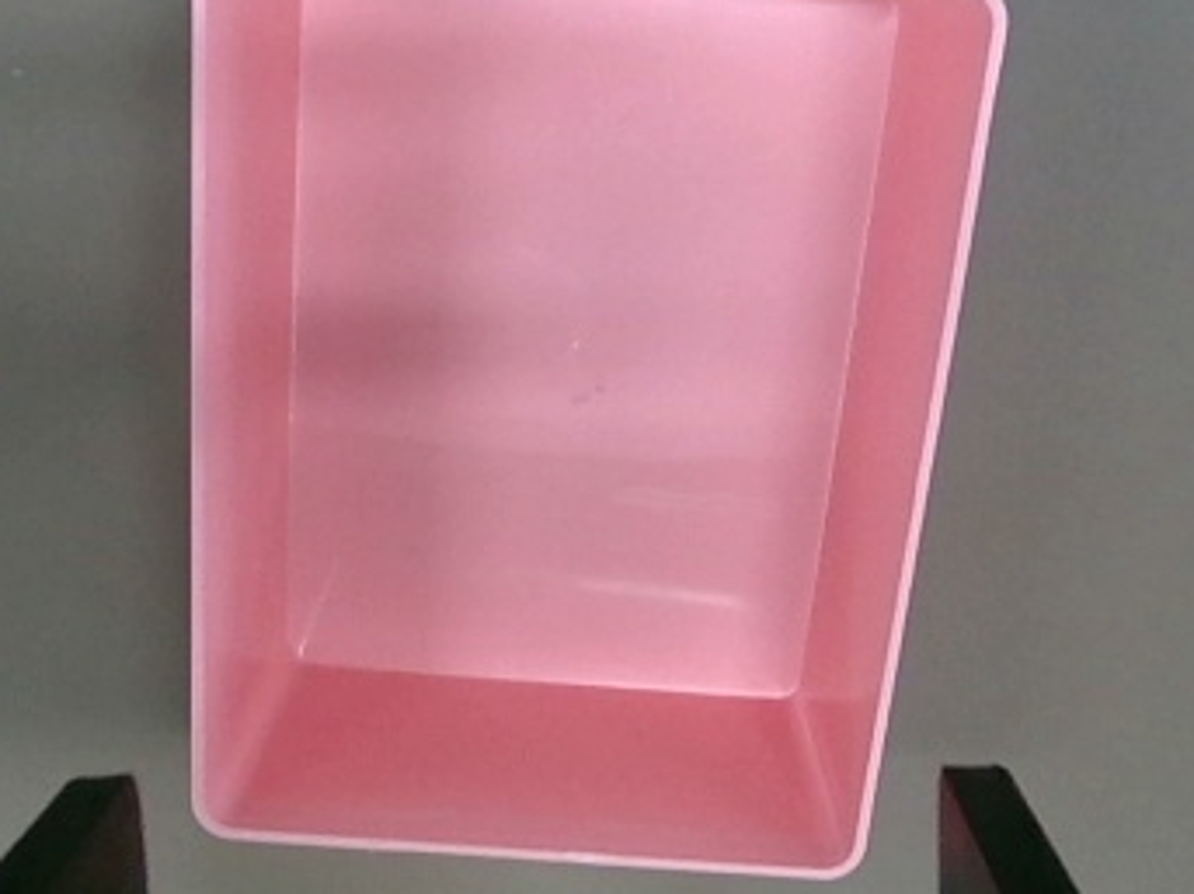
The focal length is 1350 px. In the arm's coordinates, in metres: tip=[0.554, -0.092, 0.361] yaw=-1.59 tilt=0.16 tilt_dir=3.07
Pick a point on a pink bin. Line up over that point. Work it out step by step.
Pink bin: at (572, 401)
Where the gripper would land: (598, 197)
Gap right in the picture ≈ -0.012 m
Gap up in the picture ≈ -0.083 m
Picture right, in the arm's axes = (cos(yaw), sin(yaw)) = (cos(-1.59), sin(-1.59)) = (-0.019, -1.000)
Picture up, in the arm's axes = (-sin(yaw), cos(yaw)) = (1.000, -0.019)
Move = gap right × picture right + gap up × picture up = -0.012 × (-0.019, -1.000) + (-0.083) × (1.000, -0.019) = (-0.083, 0.014) m
Target = tip + move = (0.554, -0.092) + (-0.083, 0.014) = (0.471, -0.078) m
Distance to move = √((-0.083)² + 0.014²) = 0.084 m
Lined up to begin with (within 0.02 m)? 0.084 ≥ 0.02, so no
